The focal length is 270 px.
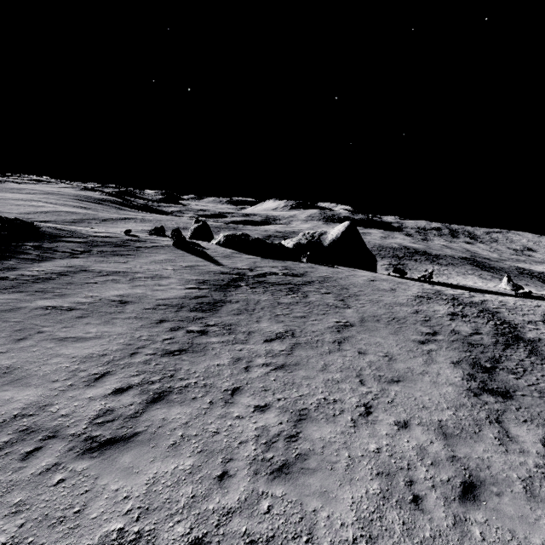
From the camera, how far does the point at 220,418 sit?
289 inches

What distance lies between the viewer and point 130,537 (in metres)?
4.57

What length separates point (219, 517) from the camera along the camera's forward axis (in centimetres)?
502

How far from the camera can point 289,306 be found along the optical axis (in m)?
16.2

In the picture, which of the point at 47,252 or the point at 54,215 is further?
the point at 54,215

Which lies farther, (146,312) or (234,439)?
(146,312)

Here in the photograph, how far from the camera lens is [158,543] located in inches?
179

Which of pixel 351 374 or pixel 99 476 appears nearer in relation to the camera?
pixel 99 476

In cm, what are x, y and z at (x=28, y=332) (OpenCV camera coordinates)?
(-925, 228, 1033)

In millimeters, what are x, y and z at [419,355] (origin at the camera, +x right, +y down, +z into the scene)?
(6595, 3728, 12234)

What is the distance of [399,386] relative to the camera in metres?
9.76

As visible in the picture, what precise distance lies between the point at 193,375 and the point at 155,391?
1268mm

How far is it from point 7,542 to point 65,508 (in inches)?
29.8

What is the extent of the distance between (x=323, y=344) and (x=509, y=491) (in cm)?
700

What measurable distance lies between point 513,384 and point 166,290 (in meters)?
17.1

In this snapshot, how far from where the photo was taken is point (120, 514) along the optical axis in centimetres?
489

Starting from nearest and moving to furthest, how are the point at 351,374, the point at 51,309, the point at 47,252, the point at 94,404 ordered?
1. the point at 94,404
2. the point at 351,374
3. the point at 51,309
4. the point at 47,252

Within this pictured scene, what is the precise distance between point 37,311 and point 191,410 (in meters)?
9.49

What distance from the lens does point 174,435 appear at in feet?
21.8

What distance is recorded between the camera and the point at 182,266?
21422 mm

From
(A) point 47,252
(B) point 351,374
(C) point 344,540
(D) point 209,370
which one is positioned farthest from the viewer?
(A) point 47,252

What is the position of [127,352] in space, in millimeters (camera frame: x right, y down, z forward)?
(-5232, 2900, 9820)

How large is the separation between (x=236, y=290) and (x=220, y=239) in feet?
56.4
